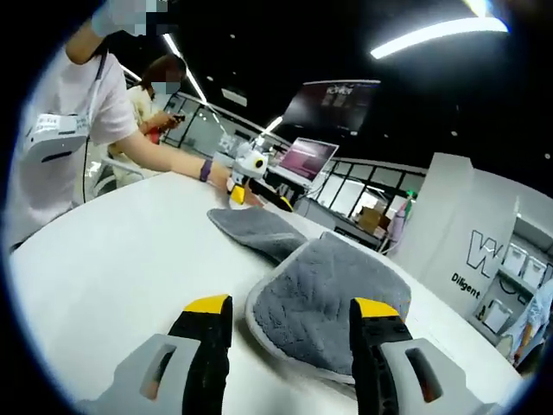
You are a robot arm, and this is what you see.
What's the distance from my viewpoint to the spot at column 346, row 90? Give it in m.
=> 0.732 m
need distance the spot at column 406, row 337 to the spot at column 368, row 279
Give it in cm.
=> 12.4 cm
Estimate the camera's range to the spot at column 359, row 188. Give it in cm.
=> 461.3 cm
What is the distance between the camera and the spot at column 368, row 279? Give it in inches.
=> 6.8 in
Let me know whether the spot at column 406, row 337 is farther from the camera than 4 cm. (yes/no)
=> Yes
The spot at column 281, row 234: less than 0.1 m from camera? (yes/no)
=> No
